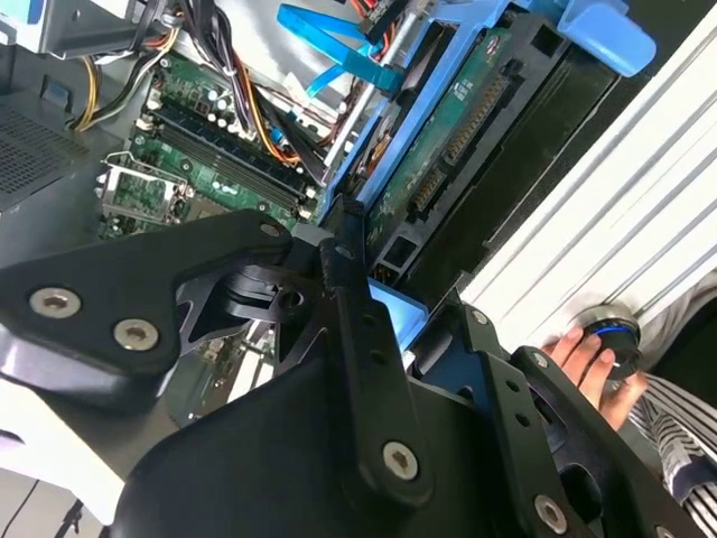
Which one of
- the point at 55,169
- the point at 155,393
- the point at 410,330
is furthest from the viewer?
the point at 55,169

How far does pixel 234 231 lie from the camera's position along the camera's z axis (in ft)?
0.347

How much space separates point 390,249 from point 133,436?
0.283ft

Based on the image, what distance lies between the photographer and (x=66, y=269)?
0.241ft

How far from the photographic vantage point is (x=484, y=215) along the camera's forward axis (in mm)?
124

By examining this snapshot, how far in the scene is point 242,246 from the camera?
10.2 cm

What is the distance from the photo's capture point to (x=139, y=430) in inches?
2.65

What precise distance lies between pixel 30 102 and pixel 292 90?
23.3cm

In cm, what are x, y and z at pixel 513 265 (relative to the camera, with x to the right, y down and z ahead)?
(15.8, 0.0, 44.8)

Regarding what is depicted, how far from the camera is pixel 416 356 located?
0.431 feet

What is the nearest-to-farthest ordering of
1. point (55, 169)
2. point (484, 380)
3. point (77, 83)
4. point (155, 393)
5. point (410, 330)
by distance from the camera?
point (155, 393) < point (484, 380) < point (410, 330) < point (55, 169) < point (77, 83)

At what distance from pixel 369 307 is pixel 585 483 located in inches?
2.41

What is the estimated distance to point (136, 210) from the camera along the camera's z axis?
404 millimetres

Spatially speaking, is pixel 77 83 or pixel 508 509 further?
pixel 77 83

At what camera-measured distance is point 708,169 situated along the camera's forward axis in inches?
15.18

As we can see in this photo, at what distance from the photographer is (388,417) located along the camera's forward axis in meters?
0.072

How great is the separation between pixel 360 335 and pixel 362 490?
0.032 metres

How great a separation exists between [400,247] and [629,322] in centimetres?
42.3

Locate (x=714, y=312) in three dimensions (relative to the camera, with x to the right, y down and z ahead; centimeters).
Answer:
(55.6, 7.3, 68.2)

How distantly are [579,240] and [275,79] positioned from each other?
0.319 meters

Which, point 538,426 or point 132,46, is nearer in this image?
point 538,426

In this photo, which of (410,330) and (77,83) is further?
(77,83)

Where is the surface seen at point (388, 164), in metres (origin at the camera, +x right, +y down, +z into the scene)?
(0.011, -0.035, 0.152)
